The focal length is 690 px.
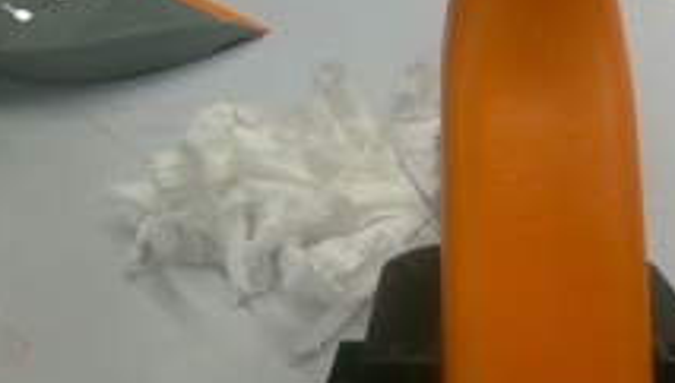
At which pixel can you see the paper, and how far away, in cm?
[274, 197], 25.8 cm

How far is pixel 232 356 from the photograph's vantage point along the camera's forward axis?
0.788 feet

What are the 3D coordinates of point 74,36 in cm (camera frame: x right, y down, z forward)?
(-16.0, -9.5, 47.5)

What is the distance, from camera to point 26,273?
0.295 meters

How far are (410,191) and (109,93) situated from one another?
0.222 m

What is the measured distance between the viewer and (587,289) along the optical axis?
0.216 ft

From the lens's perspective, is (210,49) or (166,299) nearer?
(166,299)

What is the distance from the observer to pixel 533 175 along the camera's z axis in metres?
0.070

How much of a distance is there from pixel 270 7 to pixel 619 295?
1.419 feet

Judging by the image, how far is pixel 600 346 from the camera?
0.064m

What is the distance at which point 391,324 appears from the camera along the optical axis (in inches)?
3.27

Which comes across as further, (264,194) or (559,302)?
(264,194)

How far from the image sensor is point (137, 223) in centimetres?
30.0

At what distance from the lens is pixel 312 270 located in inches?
9.07

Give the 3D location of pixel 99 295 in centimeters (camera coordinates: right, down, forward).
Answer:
(-8.9, 4.1, 27.7)

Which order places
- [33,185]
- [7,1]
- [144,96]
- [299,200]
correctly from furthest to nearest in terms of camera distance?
[7,1], [144,96], [33,185], [299,200]
